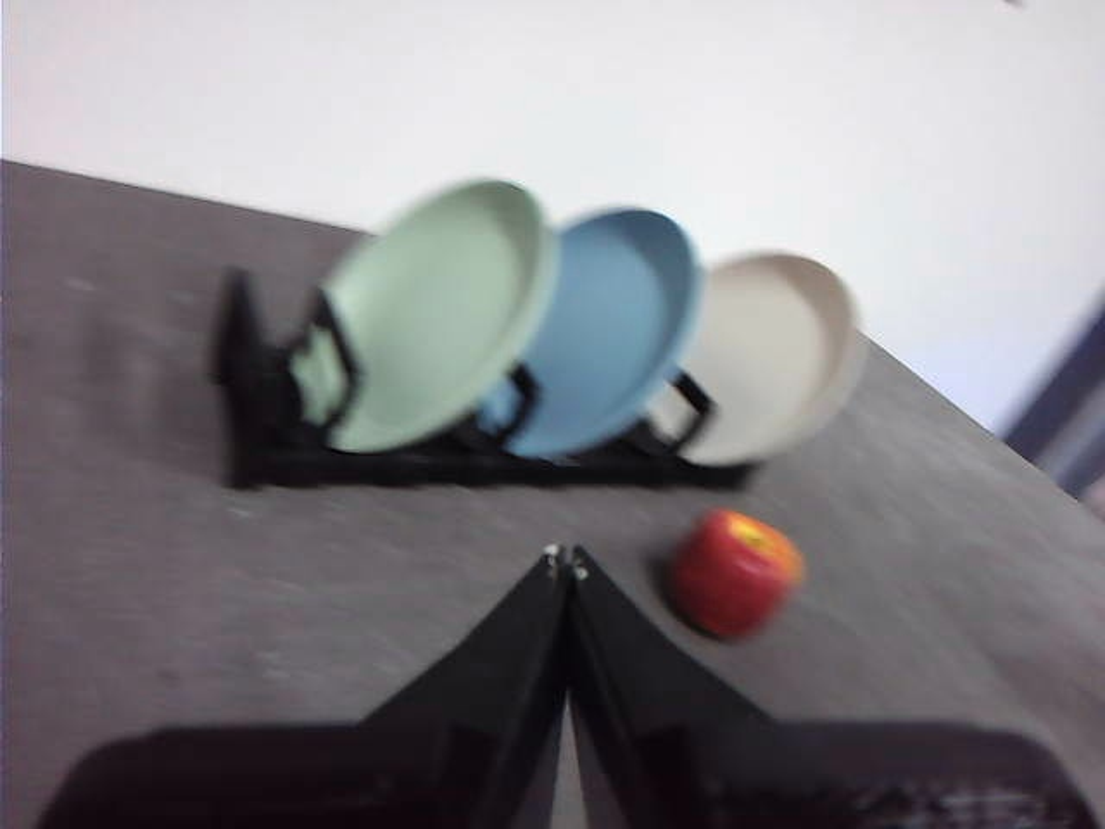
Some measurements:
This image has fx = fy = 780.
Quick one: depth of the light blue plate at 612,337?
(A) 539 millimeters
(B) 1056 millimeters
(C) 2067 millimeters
A
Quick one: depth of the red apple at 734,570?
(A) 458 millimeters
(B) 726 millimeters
A
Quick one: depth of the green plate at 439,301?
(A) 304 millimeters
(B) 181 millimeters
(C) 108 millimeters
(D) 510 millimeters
D
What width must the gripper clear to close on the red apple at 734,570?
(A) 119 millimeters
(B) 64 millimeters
B
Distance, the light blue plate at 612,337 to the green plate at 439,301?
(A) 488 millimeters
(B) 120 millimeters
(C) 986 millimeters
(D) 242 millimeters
B
